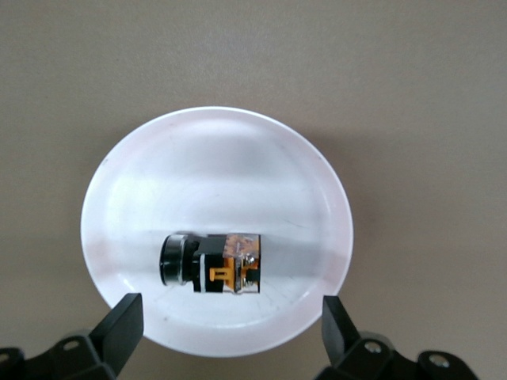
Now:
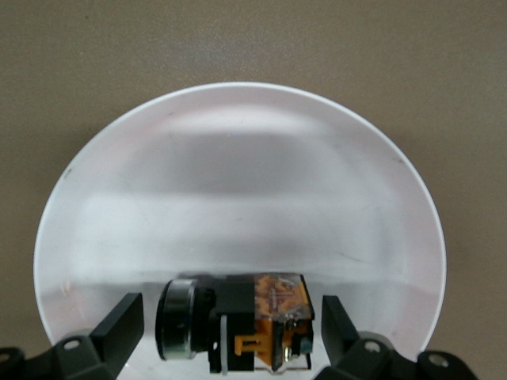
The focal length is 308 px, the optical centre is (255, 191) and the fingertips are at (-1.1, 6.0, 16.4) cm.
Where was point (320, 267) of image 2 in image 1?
[272, 230]
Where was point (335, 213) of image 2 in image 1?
[282, 192]
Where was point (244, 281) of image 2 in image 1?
[219, 237]
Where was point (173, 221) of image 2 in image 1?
[172, 195]
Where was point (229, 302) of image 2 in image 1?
[207, 247]
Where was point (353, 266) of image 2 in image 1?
[295, 230]
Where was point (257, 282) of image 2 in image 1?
[228, 238]
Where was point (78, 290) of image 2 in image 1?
[108, 242]
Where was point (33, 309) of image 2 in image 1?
[80, 253]
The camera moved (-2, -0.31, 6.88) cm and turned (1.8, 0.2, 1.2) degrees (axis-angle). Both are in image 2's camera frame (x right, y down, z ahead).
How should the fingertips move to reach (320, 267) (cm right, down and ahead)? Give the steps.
Match in image 1: (272, 230)
Lens distortion: small
With the camera's turn undone = (272, 230) rotated by (-1.8, -0.2, -1.2) degrees = (272, 240)
Parallax in x = 272 - 320 = -48 px
Pixels from centre = 272 - 255 = 17 px
Depth = (focal length * move right - pixels from centre * move ahead) / parallax = (308 * (-2) - 17 * 6.88) / (-48) = (-616 - 116.96) / (-48) = -732.96 / (-48) = 15.3 cm
Right of the camera = (x - centre x) * depth / focal length = (320 - 255) * 15.3 / 308 = 3.2 cm
Down from the camera = (y - centre y) * depth / focal length = (267 - 191) * 15.3 / 308 = 3.8 cm
From the fingertips = (right, down, depth) - fingertips = (3.2, 3.8, 15.3) - (-1.1, 6.0, 16.4) = (4.3, -2.2, -1.1) cm
Between the fingers? no
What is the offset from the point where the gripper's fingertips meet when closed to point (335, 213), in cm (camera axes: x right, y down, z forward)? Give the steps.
Match in image 1: (282, 192)
Lens distortion: small
With the camera's turn undone = (282, 192) rotated by (-1.8, -0.2, -1.2) degrees = (281, 201)
Parallax in x = 281 - 335 = -54 px
Pixels from centre = 281 - 255 = 26 px
Depth = (focal length * move right - pixels from centre * move ahead) / parallax = (308 * (-2) - 26 * 6.88) / (-54) = (-616 - 178.88) / (-54) = -794.88 / (-54) = 14.7 cm
Right of the camera = (x - centre x) * depth / focal length = (335 - 255) * 14.7 / 308 = 3.8 cm
Down from the camera = (y - centre y) * depth / focal length = (213 - 191) * 14.7 / 308 = 1.0 cm
From the fingertips = (right, down, depth) - fingertips = (3.8, 1.0, 14.7) - (-1.1, 6.0, 16.4) = (4.9, -5.0, -1.7) cm
Between the fingers? no
